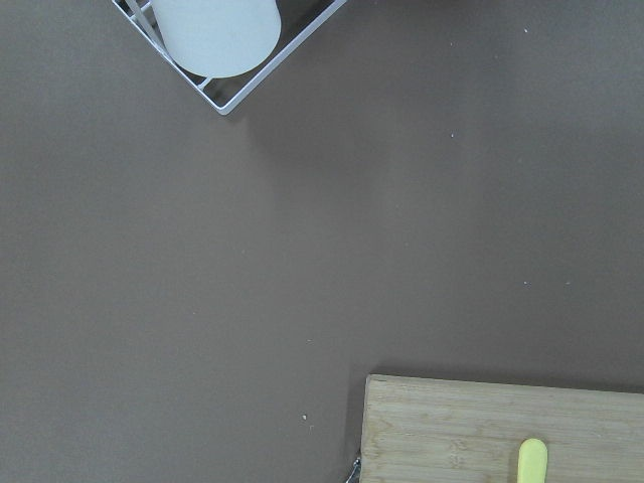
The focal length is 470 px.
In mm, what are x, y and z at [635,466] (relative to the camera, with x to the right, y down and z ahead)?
(243, 173, 359)

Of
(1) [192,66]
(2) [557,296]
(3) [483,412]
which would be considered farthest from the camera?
(2) [557,296]

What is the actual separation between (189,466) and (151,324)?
0.115 meters

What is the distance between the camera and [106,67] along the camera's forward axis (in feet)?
1.255

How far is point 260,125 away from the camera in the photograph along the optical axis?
384mm

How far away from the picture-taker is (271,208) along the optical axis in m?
0.380

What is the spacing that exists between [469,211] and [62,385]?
0.353 meters

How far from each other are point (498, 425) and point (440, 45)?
0.309m

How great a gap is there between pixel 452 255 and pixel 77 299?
11.90 inches

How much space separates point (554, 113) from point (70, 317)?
42.9cm

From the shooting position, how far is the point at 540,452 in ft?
1.147

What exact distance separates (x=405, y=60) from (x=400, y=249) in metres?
0.158

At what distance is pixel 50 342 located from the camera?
0.367m

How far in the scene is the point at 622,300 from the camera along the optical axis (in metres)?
0.384

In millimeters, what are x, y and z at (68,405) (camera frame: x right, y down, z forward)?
(-198, 127, 365)

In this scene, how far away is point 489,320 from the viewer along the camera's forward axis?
38.0 centimetres

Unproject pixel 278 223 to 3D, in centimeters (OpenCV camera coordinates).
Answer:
(-3.6, -1.6, 37.9)

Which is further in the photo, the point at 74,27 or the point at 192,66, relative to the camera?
the point at 74,27

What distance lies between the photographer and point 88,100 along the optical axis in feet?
1.248

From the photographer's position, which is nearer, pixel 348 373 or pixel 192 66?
pixel 192 66

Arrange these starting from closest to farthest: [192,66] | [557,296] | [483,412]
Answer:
[192,66] < [483,412] < [557,296]

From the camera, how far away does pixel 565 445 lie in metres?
0.358

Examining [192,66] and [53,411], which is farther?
[53,411]
